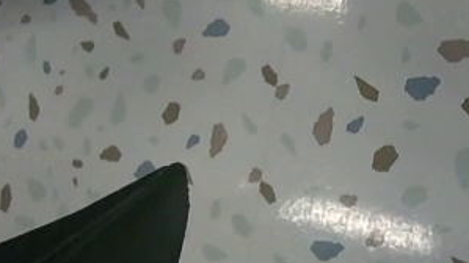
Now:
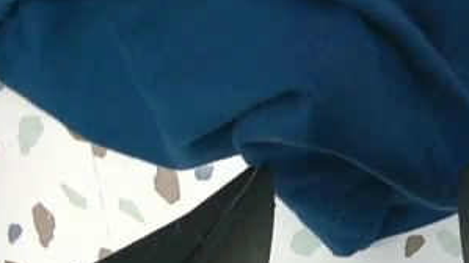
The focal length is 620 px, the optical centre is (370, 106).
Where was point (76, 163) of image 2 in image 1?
[259, 99]
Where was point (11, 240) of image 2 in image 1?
[188, 146]
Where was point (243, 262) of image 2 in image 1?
on the gripper
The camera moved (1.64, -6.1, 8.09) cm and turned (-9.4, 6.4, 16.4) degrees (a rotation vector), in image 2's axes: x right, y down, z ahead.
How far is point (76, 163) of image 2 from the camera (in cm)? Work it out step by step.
Match in image 1: (259, 99)
Lens distortion: small
Corrected for the turn = (259, 99) rotated by (9.4, -6.4, -16.4) degrees = (173, 39)
Shift in y = 39 - 163 = -124 px
Pixels from centre = 39 - 106 = -67 px
Depth = (focal length · move down - pixels from centre · move ahead) / shift = (620 · (-6.1) - (-67) · 8.09) / (-124) = (-3782 - (-542.03)) / (-124) = -3239.97 / (-124) = 26.1 cm
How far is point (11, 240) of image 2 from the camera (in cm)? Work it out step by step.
Match in image 1: (188, 146)
Lens distortion: small
Corrected for the turn = (188, 146) rotated by (9.4, -6.4, -16.4) degrees = (117, 107)
Shift in y = 107 - 240 = -133 px
Pixels from centre = 107 - 106 = 1 px
Depth = (focal length · move down - pixels from centre · move ahead) / shift = (620 · (-6.1) - 1 · 8.09) / (-133) = (-3782 - 8.09) / (-133) = -3790.09 / (-133) = 28.5 cm
